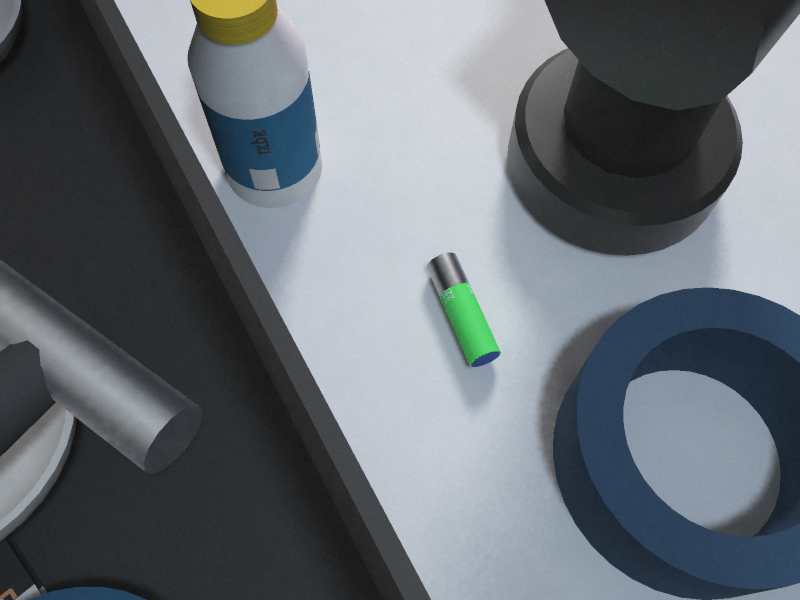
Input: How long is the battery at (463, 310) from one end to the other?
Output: 2.0 in
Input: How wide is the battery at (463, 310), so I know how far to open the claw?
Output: 0.5 in
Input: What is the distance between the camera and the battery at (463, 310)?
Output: 13.5 in
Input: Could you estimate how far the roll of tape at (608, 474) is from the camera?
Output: 11.1 in
